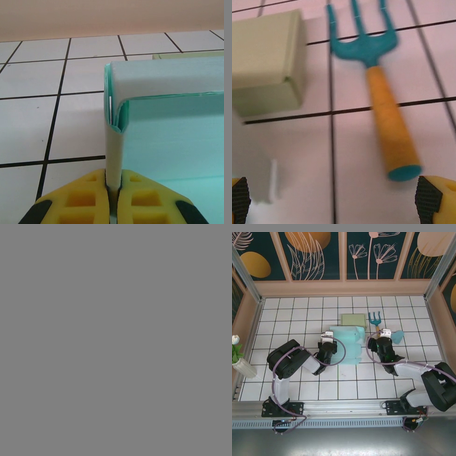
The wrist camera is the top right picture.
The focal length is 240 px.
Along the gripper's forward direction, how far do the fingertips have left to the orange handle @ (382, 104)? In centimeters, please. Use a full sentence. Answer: Ignoring sideways offset, the orange handle @ (382, 104) is ahead of the fingertips along the gripper's axis by 10.5 cm.
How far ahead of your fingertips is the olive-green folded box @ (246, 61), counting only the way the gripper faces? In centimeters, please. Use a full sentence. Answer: Measured along the approach axis, the fingertips are short of the olive-green folded box @ (246, 61) by 15.2 cm.
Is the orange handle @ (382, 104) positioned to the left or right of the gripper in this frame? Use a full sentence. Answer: To reach the orange handle @ (382, 104), the hand has to go right.
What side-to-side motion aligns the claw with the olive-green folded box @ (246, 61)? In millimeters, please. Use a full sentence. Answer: Taken left-right from the claw, the olive-green folded box @ (246, 61) is located 78 mm to the left.
